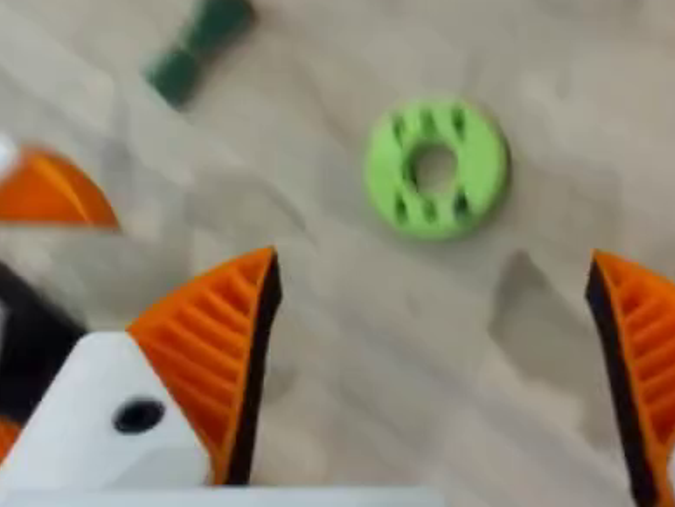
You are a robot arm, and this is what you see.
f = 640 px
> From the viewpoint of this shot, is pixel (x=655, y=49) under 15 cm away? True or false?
False.
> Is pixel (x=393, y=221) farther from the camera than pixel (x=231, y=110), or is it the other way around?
Pixel (x=231, y=110).
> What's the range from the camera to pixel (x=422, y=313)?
Approximately 41.4 cm.
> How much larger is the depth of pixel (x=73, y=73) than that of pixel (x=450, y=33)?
Approximately 16.3 cm.
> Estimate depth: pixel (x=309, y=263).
Approximately 45.4 cm.
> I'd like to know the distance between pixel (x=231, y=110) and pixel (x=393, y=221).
Approximately 16.9 cm.
